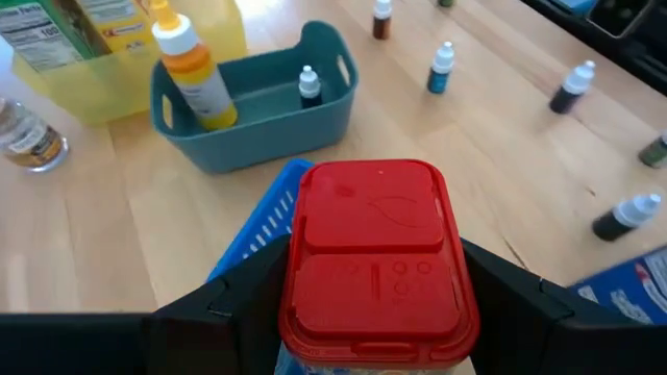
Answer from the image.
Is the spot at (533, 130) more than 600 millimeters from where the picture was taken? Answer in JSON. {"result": false}
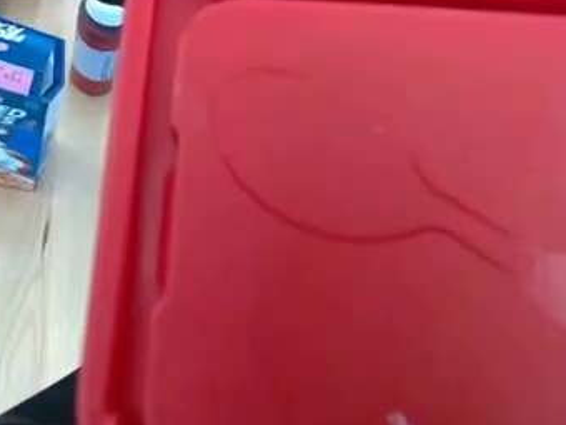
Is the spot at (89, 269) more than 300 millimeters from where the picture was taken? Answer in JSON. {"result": true}
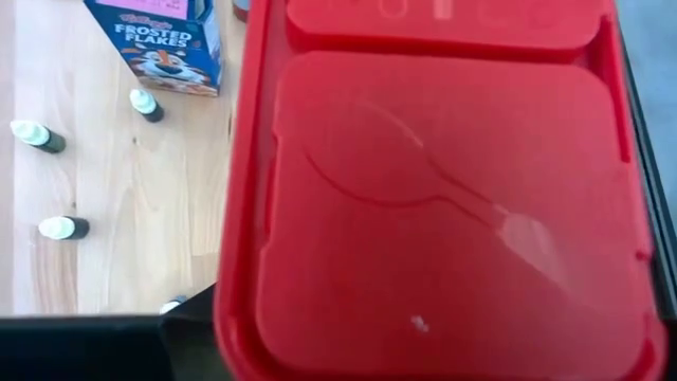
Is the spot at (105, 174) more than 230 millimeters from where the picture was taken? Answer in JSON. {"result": true}
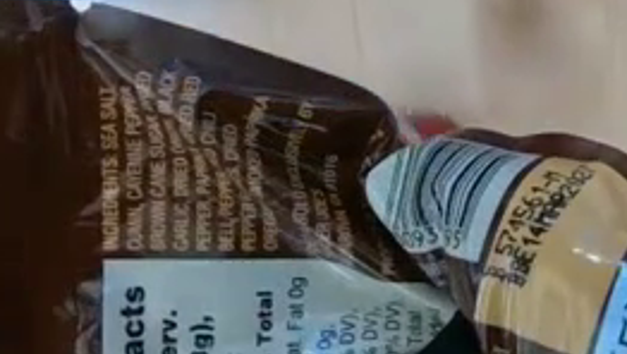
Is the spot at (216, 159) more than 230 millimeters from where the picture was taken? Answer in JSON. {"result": false}
